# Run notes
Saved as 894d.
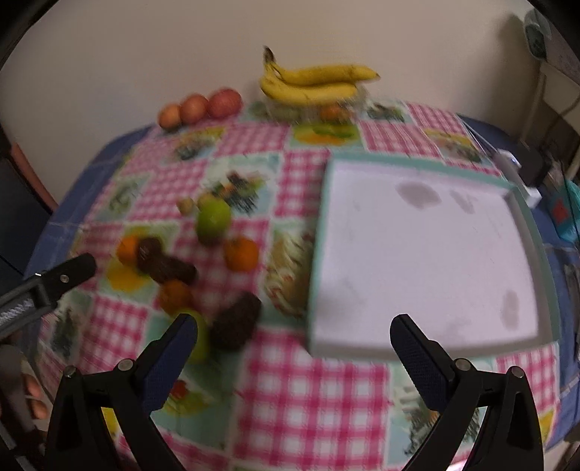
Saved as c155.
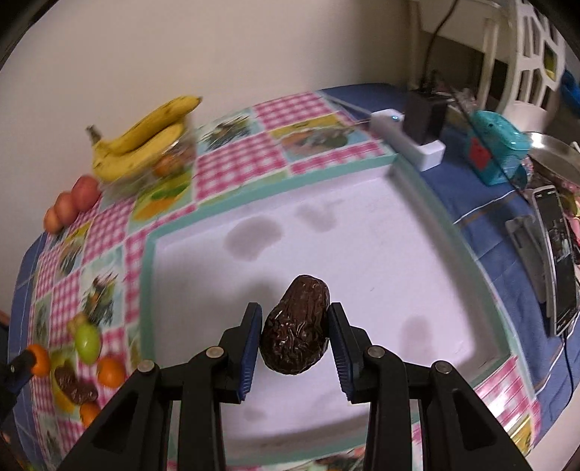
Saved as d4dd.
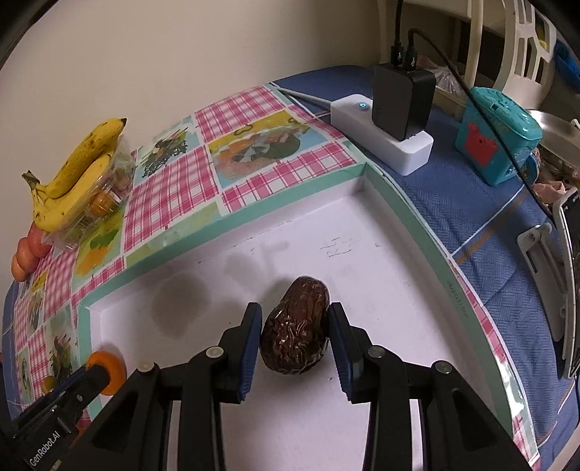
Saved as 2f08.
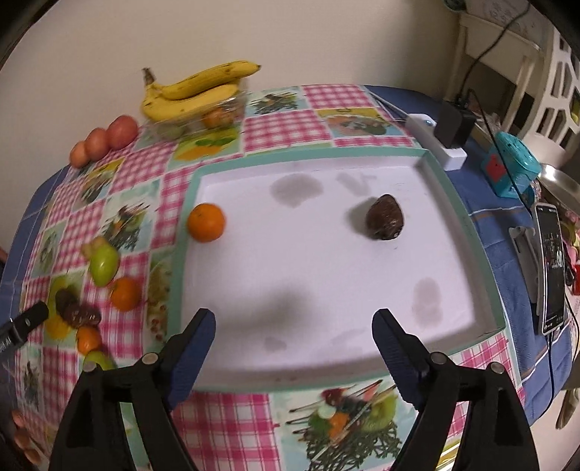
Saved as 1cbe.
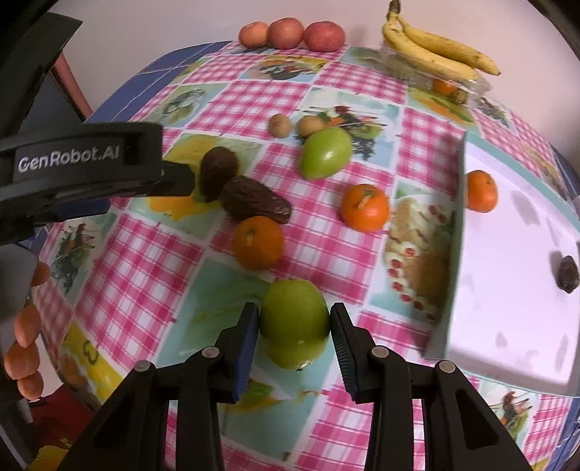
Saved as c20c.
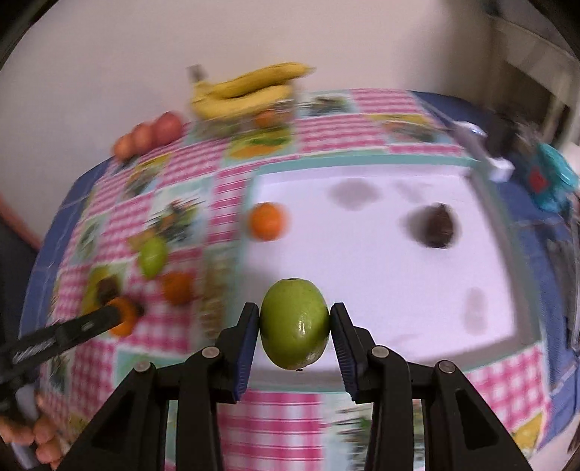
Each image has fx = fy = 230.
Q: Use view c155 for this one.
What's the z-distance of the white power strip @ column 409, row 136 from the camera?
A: 25.0 centimeters.
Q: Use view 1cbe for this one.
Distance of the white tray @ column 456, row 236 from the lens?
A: 13.9 centimeters.
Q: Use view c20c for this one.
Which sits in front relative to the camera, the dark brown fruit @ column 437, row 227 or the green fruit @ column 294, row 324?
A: The green fruit.
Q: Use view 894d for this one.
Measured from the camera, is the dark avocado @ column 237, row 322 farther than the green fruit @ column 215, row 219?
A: No.
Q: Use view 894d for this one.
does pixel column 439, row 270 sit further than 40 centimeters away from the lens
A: No.
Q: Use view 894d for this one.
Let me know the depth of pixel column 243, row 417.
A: 14.4 centimeters.
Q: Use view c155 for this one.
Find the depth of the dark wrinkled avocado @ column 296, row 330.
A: 10.3 centimeters.
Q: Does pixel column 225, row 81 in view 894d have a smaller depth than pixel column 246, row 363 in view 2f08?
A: No.
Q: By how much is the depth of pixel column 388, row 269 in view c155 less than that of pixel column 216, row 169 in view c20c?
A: 13.7 centimeters.
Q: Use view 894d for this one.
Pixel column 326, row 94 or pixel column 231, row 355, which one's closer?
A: Pixel column 231, row 355.
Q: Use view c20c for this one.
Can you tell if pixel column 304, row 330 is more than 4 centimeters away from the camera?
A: Yes.
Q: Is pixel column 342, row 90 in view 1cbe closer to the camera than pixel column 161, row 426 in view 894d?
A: No.
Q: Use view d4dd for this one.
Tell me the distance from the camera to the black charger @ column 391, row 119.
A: 17.1 centimeters.
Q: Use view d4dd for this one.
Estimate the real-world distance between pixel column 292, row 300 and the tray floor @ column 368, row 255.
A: 6.9 centimeters.
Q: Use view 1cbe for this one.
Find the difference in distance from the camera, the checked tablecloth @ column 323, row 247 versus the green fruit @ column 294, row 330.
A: 7.0 centimeters.
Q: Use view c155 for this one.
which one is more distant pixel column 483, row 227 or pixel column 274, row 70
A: Pixel column 274, row 70.
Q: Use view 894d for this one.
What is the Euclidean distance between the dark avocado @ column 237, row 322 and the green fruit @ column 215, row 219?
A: 11.4 centimeters.
